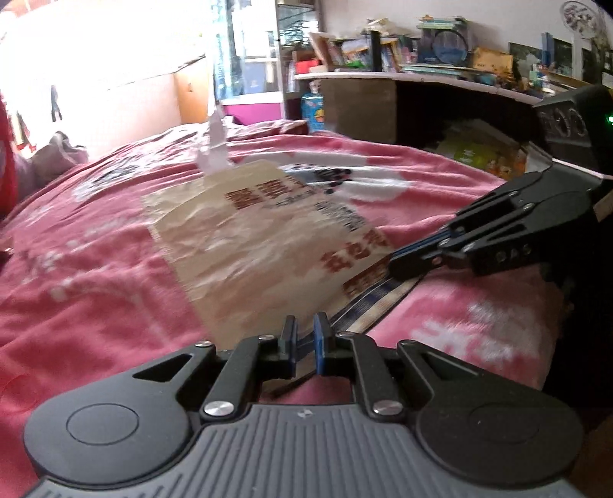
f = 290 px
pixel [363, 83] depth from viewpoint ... 903 mm
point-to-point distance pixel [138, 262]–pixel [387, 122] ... 939 mm
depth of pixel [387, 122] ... 903 mm
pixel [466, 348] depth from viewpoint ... 130 mm
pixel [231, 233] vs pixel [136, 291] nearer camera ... Pixel [136, 291]
